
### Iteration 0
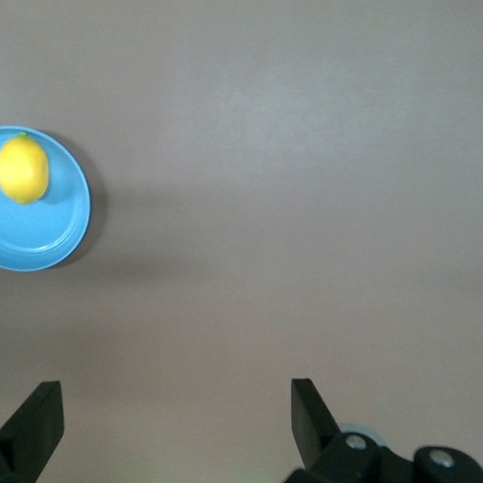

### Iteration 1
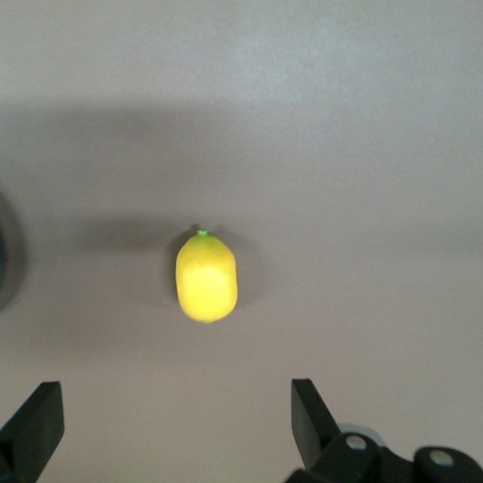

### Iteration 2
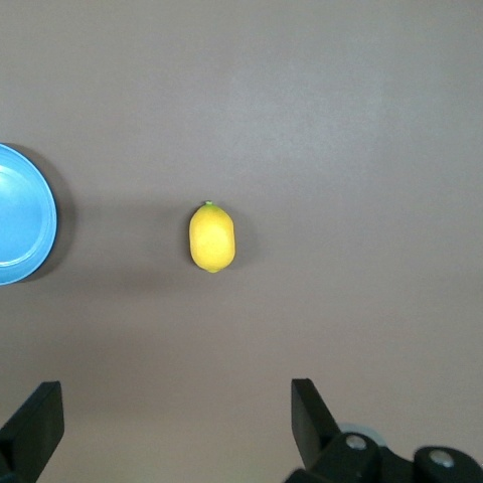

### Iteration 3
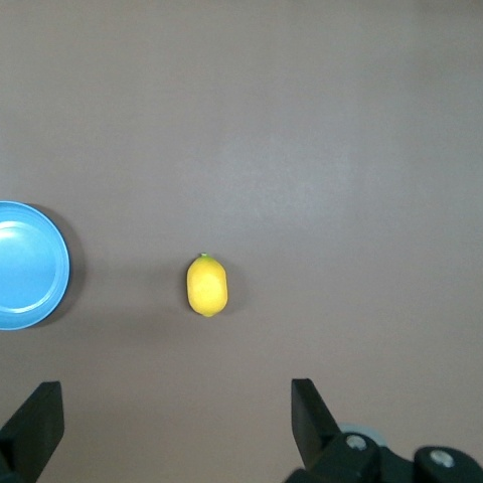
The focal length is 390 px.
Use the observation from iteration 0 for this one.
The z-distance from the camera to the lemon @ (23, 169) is 0.486 metres.
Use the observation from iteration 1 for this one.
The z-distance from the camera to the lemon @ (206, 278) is 0.349 metres.
